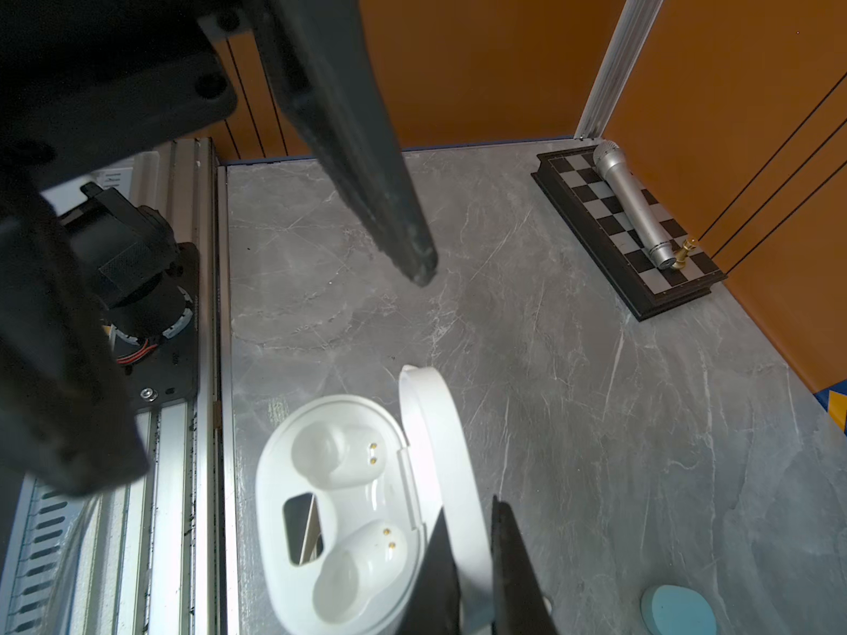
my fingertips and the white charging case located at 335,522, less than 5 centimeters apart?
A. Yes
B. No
A. Yes

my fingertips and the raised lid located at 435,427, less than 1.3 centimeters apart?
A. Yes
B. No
B. No

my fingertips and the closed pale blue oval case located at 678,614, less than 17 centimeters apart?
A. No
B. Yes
A. No

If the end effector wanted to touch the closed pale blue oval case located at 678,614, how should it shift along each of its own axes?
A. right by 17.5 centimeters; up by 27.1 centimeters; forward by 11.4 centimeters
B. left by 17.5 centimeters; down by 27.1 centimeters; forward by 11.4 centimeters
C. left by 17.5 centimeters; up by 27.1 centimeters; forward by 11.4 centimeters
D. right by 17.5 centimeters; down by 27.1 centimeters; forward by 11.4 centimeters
D. right by 17.5 centimeters; down by 27.1 centimeters; forward by 11.4 centimeters

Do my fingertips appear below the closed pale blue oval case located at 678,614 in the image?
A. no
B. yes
A. no

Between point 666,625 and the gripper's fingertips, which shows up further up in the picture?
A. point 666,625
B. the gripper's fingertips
B. the gripper's fingertips

